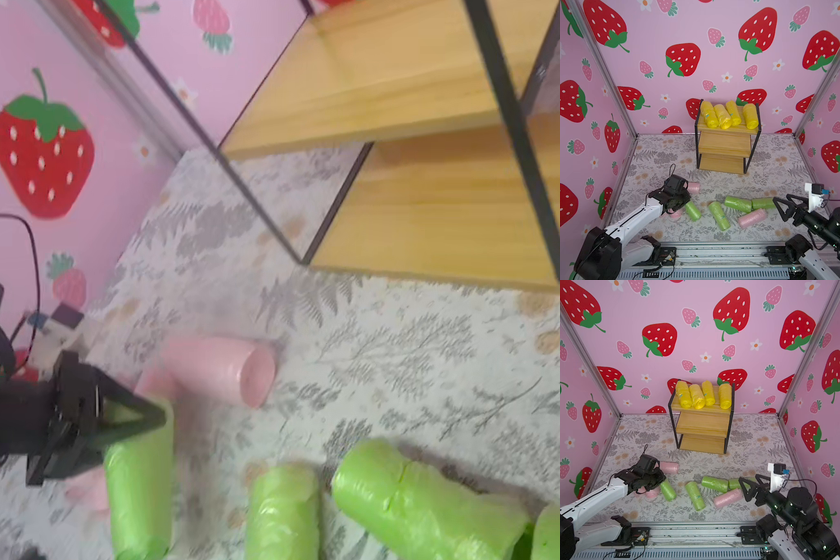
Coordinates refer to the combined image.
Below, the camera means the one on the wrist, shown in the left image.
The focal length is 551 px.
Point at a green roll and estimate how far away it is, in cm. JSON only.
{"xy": [138, 493], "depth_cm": 44.4}
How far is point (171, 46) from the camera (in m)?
0.917
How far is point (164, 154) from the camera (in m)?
1.083
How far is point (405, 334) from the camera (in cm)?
50.3
